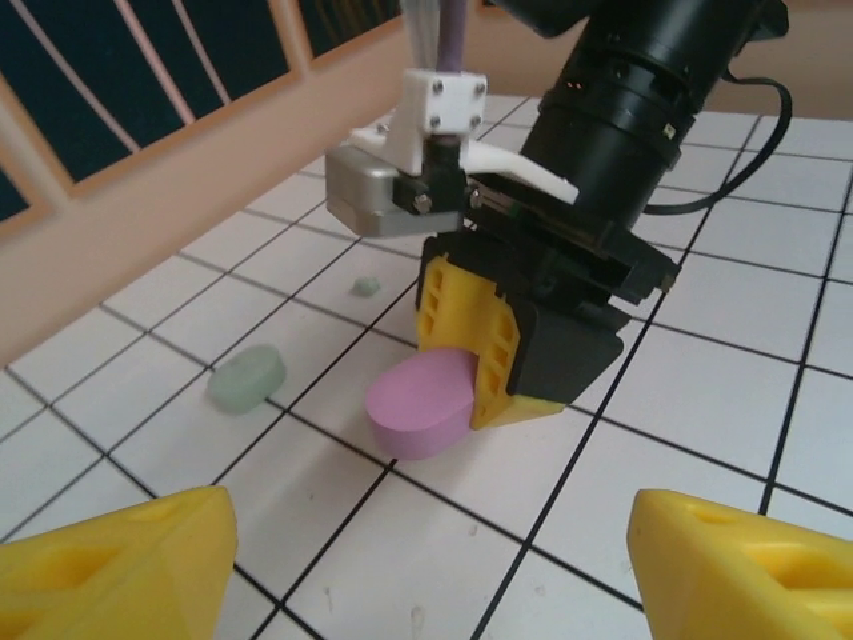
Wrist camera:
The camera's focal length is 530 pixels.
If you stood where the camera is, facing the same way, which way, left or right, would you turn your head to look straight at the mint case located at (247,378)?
left
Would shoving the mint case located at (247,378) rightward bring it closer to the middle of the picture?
yes
